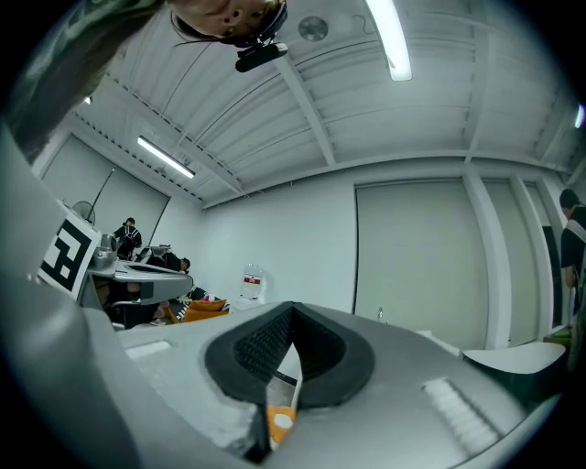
**Find the distance between point (286, 190) and the camera. Use m.**
around 2.30 metres

**How much is the distance from point (279, 237) to point (358, 122), in m?**
around 1.80 metres

**How much is the distance from point (286, 190) to point (248, 241), in m?**
around 1.07 metres

**how far away is point (358, 122) from the camera in this shot
Use m.**
around 1.26 metres

**Does point (247, 226) or point (279, 237) sit farther from the camera?**
point (247, 226)

**Please verify whether the lens is less than 1 metre from point (377, 145).**
no

**What is the depth value of point (250, 278), in m?**
around 1.59 metres

**For this image, determine the depth of point (248, 241). Use m.**
around 2.24 metres

